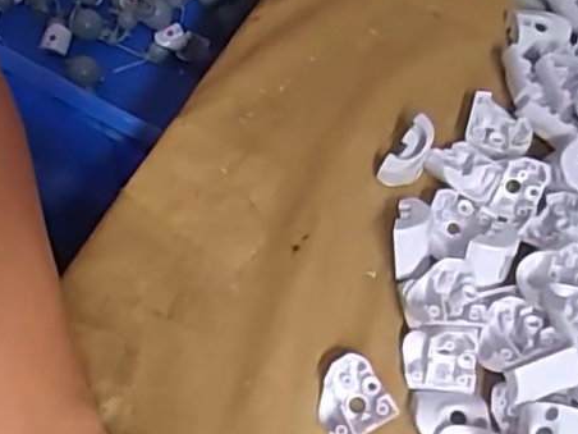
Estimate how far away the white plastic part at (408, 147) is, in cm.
38.2
